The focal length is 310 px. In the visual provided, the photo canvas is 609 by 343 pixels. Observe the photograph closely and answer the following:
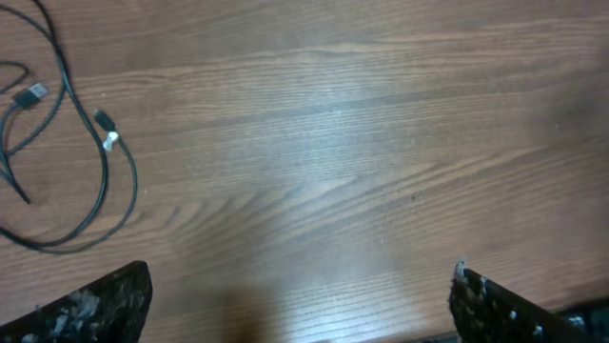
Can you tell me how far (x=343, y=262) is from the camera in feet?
1.20

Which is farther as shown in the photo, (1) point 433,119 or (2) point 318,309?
(1) point 433,119

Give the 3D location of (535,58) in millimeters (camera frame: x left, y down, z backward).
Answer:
(-302, -149, -402)

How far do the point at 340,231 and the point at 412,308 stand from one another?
12.9 cm

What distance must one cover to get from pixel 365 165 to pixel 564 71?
29.9cm

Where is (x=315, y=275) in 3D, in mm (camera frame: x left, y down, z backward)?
(-12, 121, -362)

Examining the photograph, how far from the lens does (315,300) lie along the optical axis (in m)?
0.36

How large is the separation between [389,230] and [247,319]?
19.5 centimetres

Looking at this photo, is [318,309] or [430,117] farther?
[430,117]

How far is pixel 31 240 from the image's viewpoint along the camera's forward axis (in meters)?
0.33

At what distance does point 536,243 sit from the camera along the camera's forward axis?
0.39 m

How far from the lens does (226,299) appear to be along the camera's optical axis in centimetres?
35.1

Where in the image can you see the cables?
[31, 93]

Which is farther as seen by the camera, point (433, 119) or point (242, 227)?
point (433, 119)

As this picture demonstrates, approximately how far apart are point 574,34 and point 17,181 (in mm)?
706

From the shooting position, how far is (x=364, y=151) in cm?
37.4

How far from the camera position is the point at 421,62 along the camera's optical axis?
1.270 feet

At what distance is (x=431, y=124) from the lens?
38.4cm
